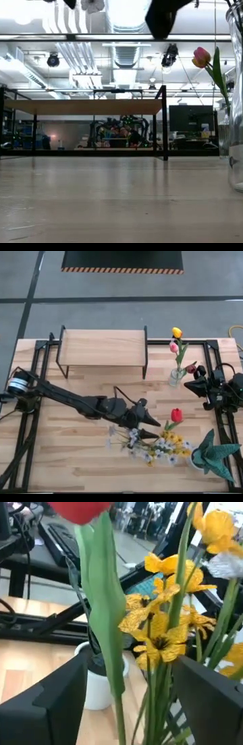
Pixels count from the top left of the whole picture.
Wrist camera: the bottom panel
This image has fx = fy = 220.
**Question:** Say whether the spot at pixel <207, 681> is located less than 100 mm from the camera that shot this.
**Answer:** Yes

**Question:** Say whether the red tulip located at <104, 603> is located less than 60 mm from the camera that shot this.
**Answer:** No

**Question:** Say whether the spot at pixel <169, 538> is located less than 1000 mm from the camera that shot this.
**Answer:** Yes

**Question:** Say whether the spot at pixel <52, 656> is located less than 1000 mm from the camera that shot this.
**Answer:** Yes

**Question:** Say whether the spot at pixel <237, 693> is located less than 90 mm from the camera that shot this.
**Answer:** Yes

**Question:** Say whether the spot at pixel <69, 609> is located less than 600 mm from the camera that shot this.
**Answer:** Yes

